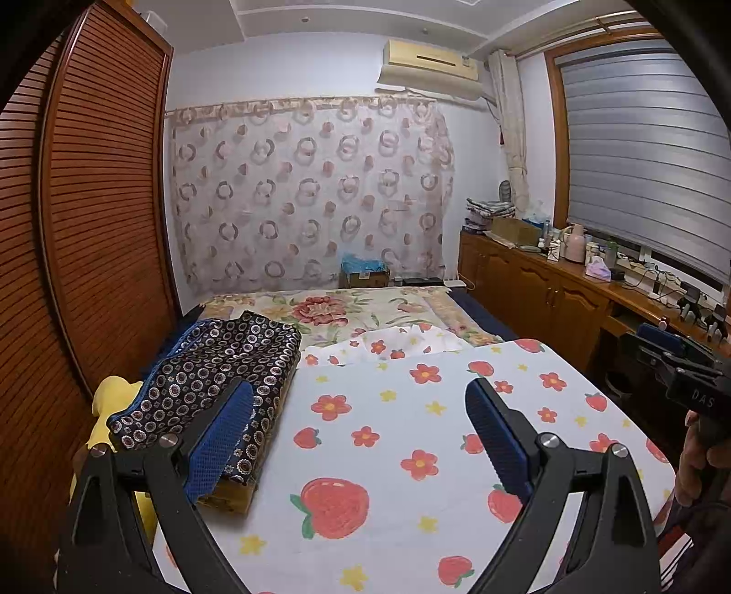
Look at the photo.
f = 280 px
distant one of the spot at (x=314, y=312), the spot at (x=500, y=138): the spot at (x=500, y=138)
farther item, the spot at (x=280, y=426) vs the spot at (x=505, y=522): the spot at (x=280, y=426)
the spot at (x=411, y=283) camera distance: 7.0 ft
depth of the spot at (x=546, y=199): 5.3 ft
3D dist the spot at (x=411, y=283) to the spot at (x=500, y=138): 5.0 ft
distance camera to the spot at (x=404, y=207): 6.7 ft
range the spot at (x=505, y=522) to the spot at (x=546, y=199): 7.0 ft
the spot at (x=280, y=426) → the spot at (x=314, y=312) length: 3.1 ft
